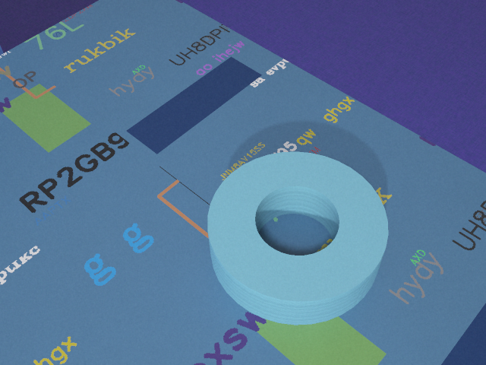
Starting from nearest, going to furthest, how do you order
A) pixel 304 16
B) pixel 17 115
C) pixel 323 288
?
pixel 323 288
pixel 17 115
pixel 304 16

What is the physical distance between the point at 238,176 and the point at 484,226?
104 mm

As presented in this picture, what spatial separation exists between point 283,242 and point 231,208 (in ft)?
0.093

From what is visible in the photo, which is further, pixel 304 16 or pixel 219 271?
pixel 304 16

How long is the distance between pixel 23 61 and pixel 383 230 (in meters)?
0.212

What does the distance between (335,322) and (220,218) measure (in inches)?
2.26

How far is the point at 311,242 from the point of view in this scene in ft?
0.761

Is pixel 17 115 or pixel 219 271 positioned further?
pixel 17 115

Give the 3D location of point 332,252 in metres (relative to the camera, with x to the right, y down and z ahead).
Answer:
(0.033, 0.025, 0.207)

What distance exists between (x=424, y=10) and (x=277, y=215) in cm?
168.0

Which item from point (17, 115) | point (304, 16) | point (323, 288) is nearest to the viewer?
point (323, 288)

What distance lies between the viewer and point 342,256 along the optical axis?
20.6 cm

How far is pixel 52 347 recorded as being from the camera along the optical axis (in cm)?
20.7

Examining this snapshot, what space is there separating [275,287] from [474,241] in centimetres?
9.0

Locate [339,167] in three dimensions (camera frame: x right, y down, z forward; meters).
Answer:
(0.039, -0.006, 0.232)

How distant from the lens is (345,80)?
154.6 cm

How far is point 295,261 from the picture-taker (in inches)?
8.07

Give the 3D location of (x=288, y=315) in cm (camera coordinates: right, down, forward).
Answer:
(1.6, 4.8, 20.4)

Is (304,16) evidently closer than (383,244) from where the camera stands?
No

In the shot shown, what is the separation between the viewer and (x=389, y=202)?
24.4 cm

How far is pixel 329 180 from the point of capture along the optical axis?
0.746ft

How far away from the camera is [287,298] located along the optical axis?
0.196 m

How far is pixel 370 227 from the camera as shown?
21.3 cm
